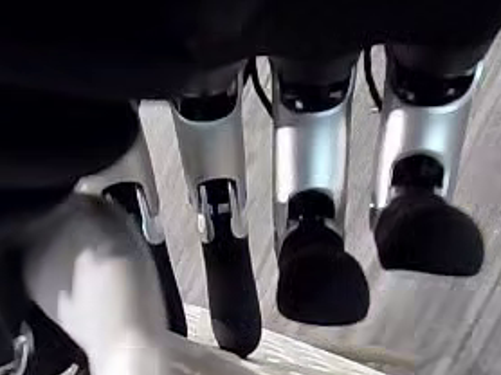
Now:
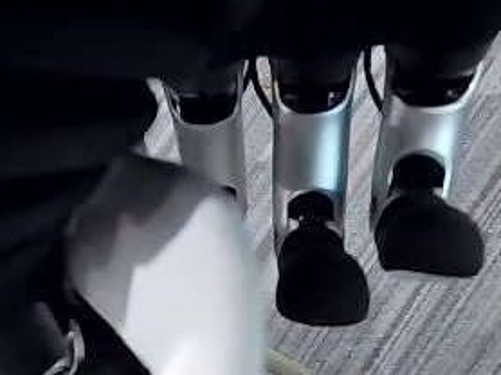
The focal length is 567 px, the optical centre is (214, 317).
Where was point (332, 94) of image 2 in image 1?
on the gripper
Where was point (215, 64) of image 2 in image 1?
on the gripper
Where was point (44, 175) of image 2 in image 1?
on the gripper
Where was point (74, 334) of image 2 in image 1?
on the gripper
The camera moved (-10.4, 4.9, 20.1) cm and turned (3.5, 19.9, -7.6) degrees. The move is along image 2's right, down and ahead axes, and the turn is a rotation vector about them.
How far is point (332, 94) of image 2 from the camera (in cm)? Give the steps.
In image 1: it moves with the camera, so can't triangulate
Estimated depth ≈ 12.9 cm
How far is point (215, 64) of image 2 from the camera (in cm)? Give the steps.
In image 1: it moves with the camera, so can't triangulate
Estimated depth ≈ 7.2 cm
